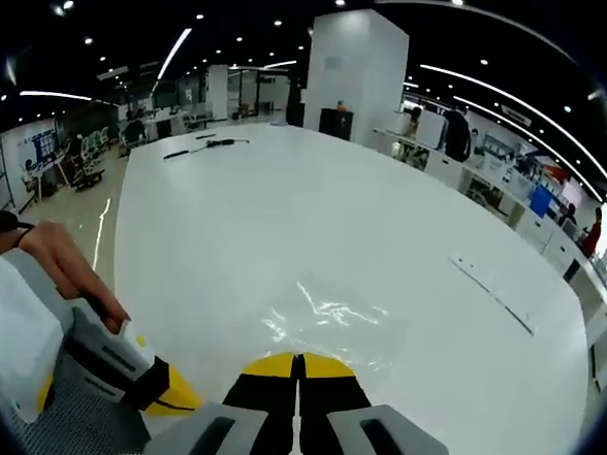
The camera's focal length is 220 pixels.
[INFO] distance from camera to the white table at 276,210: 0.470 metres.
[INFO] distance from camera to the spot at pixel 361,75: 1.970 metres.
[INFO] distance from camera to the spot at pixel 452,102: 3.887 metres.
[INFO] distance from camera to the spot at pixel 266,194: 0.533 metres.
[INFO] distance from camera to the spot at pixel 193,350: 0.200 metres.
[INFO] distance from camera to the spot at pixel 384,230: 0.456 metres.
[INFO] the spot at pixel 222,351 vs the spot at pixel 436,212 closest: The spot at pixel 222,351.
